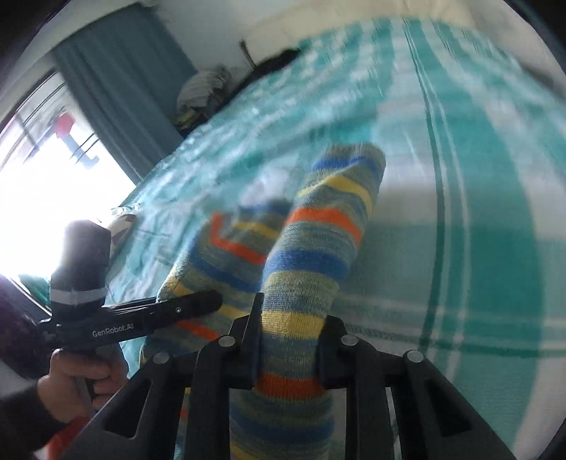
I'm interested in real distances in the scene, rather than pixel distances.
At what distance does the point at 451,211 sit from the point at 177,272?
0.751 ft

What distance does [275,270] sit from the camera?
103 millimetres

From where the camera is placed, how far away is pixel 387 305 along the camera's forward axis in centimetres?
11.9

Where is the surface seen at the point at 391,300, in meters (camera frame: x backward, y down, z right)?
(-0.119, 0.035, 0.065)

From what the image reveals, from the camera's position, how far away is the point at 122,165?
145.1 cm

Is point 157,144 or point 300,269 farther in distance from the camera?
point 157,144

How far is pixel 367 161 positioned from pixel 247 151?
0.941 feet

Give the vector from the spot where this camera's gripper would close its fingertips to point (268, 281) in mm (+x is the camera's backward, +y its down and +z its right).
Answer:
(26, -18, -10)

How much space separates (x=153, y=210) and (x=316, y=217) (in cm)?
47.3

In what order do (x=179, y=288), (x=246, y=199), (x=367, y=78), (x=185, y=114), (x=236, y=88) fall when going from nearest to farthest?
(x=179, y=288)
(x=246, y=199)
(x=367, y=78)
(x=236, y=88)
(x=185, y=114)

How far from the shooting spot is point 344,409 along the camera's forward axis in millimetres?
90

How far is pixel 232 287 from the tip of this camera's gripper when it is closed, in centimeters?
6.6

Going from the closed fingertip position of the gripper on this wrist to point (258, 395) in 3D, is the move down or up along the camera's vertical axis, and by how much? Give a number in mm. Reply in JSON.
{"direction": "down", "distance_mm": 28}

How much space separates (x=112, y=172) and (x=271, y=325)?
2.208 metres

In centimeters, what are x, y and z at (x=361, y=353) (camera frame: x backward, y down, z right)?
(-6.9, 4.0, 2.7)

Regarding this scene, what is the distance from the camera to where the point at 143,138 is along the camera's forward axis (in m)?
1.426

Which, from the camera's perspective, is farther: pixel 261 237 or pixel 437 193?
pixel 261 237

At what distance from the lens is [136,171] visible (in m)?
1.537

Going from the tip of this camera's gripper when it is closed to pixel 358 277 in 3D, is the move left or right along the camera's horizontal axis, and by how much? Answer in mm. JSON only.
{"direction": "right", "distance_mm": 48}

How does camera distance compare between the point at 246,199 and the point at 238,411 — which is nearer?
the point at 238,411

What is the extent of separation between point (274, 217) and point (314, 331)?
0.486ft

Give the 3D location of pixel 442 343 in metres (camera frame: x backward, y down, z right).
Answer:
(-0.087, 0.055, 0.085)

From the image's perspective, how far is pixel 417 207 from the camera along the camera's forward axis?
5.66 inches

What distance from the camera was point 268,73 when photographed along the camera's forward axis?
106.3 cm

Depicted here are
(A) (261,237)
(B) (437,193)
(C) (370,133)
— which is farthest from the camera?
(C) (370,133)

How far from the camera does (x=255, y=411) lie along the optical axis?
7.4cm

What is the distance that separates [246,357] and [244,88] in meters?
1.695
